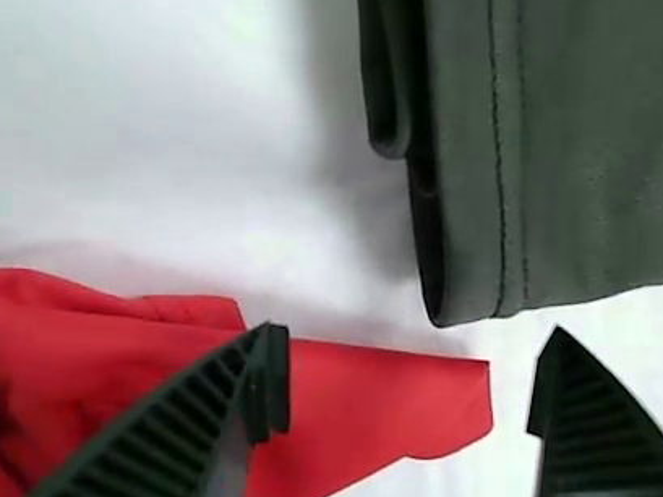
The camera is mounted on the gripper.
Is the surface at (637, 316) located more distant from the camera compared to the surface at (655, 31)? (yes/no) yes
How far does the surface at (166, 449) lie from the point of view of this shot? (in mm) 99
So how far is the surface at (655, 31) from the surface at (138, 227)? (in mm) 116
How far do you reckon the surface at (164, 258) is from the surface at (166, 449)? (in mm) 77
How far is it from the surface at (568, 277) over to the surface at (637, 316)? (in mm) 34
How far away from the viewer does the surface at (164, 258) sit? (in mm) 170
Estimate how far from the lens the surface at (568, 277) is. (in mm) 154
